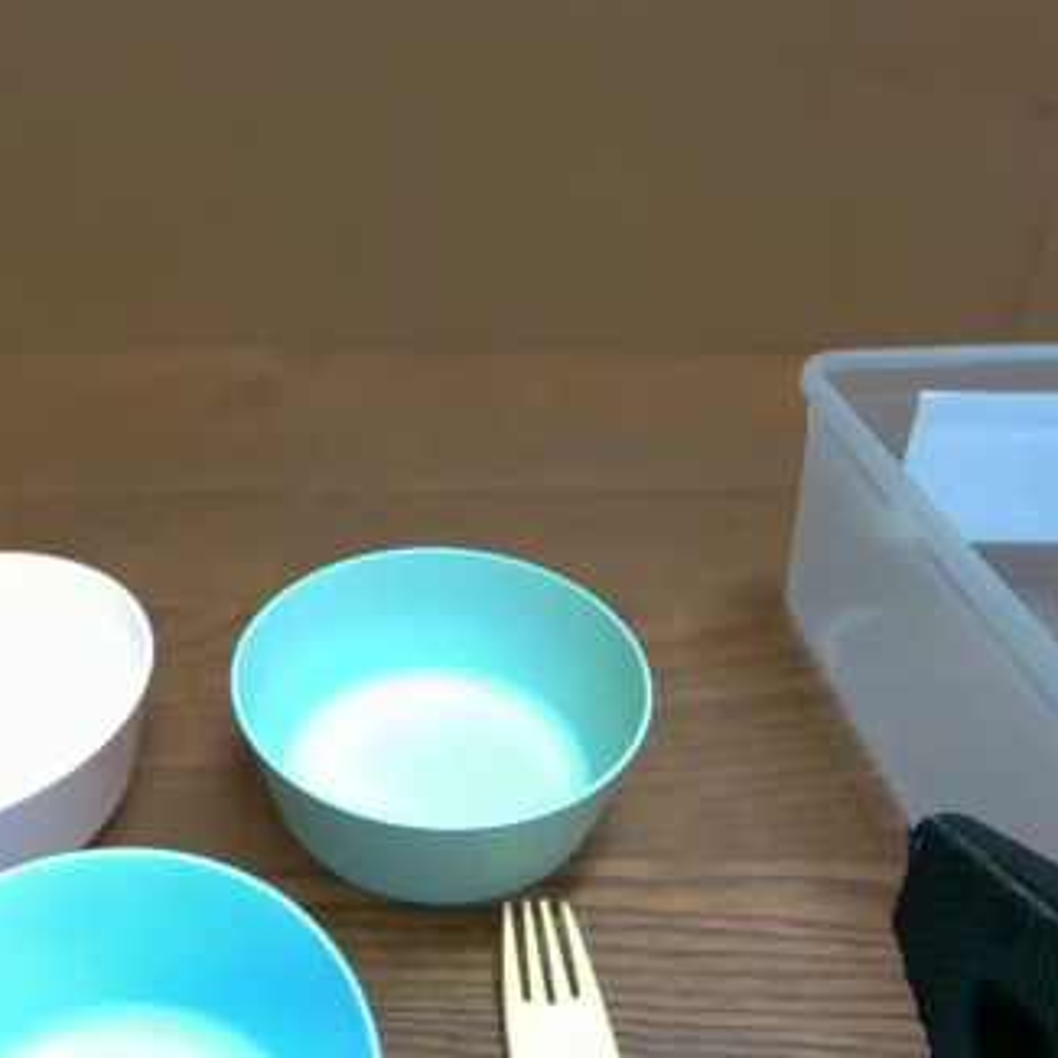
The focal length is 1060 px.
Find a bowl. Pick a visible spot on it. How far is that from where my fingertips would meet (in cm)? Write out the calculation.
Where the fingertips would meet: at (381, 850), depth ≈ 9.5 cm
Bowl: at (441, 682), depth ≈ 35.6 cm
Ahead = object depth - fingertip depth = 35.6 - 9.5 = 26.1 cm
Right of the fingertips ≈ 1.7 cm
Down from the fingertips ≈ 3.5 cm
Straight-line distance = √(ahead² + right² + down²) = √(26.1² + 1.7² + 3.5²) = 26.4 cm
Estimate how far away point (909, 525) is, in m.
0.285
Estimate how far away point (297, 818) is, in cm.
27.7
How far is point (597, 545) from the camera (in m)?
0.443
